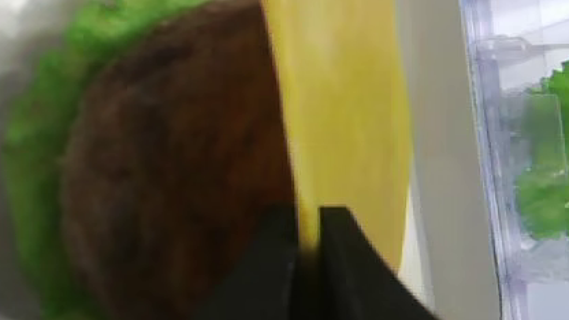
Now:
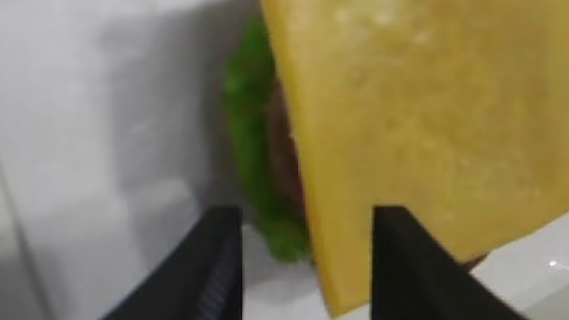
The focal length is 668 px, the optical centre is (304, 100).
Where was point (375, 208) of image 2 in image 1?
on the gripper
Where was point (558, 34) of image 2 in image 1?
[389, 93]
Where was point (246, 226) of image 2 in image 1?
out of view
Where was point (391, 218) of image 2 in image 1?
on the gripper
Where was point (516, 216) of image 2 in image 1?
hidden
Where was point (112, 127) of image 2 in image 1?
out of view
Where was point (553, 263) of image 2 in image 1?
out of view
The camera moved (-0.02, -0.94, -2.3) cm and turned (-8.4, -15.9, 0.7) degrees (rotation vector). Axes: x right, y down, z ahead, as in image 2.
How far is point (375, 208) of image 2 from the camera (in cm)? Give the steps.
Same point in image 1: it moves with the camera, so can't triangulate
Depth ~ 11.7 cm
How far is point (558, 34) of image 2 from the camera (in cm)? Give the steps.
Same point in image 1: (389, 93)
Lens distortion: small
With the camera's turn undone = (389, 93) rotated by (8.4, 15.9, -0.7) degrees = (592, -13)
Disparity in y = -13 - 34 = -47 px
Pixels from centre = -13 - 100 = -113 px
Depth = (focal length * move down - pixels from centre * move ahead) / disparity = (668 * (-0.94) - (-113) * (-2.3)) / (-47) = (-627.92 - 259.9) / (-47) = -887.82 / (-47) = 18.9 cm
